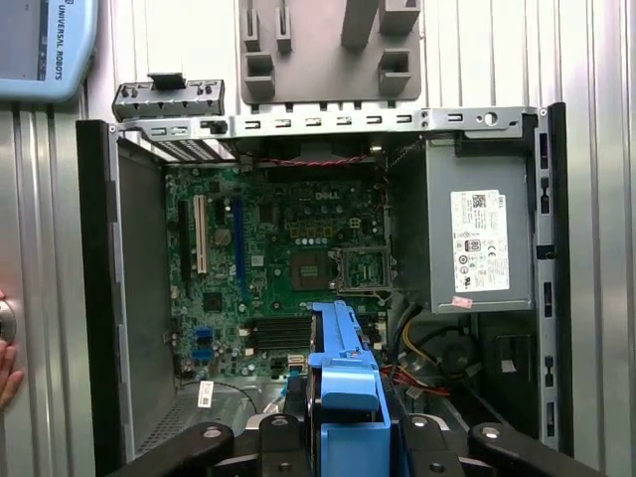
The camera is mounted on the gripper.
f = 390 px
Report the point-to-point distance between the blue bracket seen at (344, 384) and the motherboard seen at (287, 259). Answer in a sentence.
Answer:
The distance is about 322 millimetres.
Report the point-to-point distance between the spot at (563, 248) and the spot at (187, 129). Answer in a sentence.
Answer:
The distance is about 291 millimetres.
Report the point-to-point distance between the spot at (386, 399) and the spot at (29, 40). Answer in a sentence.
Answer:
The distance is about 516 millimetres.
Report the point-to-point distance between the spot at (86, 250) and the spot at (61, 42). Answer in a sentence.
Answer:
The distance is about 281 millimetres.
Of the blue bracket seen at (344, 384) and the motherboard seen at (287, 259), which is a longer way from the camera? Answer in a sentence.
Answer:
The motherboard is deeper.
